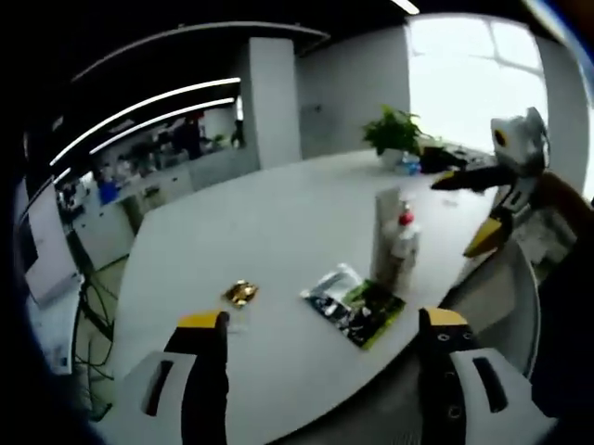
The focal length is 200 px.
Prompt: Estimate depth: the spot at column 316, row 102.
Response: Approximately 2.795 metres

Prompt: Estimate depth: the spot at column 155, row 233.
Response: Approximately 0.592 metres

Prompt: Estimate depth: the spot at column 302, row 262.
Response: Approximately 0.423 metres

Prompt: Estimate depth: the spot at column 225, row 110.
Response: Approximately 3.775 metres

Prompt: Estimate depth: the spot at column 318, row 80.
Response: Approximately 2.544 metres

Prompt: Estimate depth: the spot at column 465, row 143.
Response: Approximately 1.529 metres

